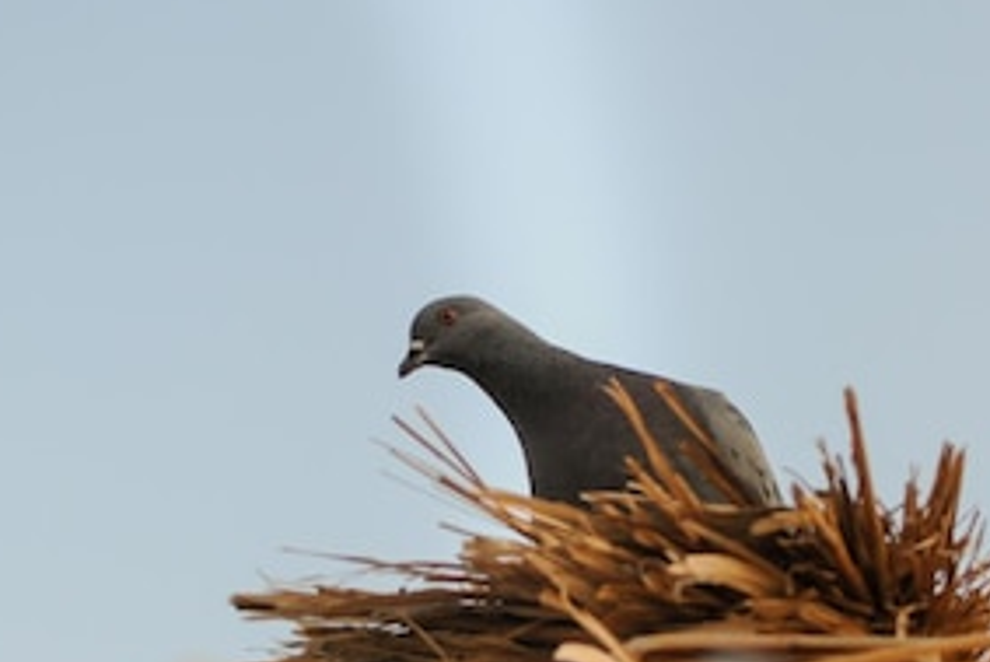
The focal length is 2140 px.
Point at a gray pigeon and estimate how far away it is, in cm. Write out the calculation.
Pixel: (582, 408)
Opposite edges: (414, 334), (778, 495)
Span in pixels = √((778 − 414)² + (495 − 334)²) = 398 px
Actual span ≈ 23.7 cm
Depth = focal length × actual span ÷ span in pixels = 2140 × 23.7 ÷ 398 = 127.4 cm
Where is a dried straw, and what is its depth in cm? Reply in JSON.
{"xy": [673, 593], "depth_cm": 96.5}
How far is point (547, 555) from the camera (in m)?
1.005
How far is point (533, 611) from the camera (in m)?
1.008
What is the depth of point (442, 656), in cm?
100.0
